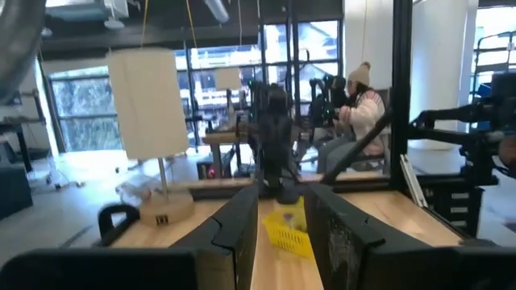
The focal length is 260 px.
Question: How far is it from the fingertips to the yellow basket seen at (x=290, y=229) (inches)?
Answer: Approximately 15.3in.

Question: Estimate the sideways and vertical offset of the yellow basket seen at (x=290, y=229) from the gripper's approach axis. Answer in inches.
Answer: Right: 1.8in / down: 9.7in.

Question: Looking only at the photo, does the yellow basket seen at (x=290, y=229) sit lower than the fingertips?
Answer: Yes.

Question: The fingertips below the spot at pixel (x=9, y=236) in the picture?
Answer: No.

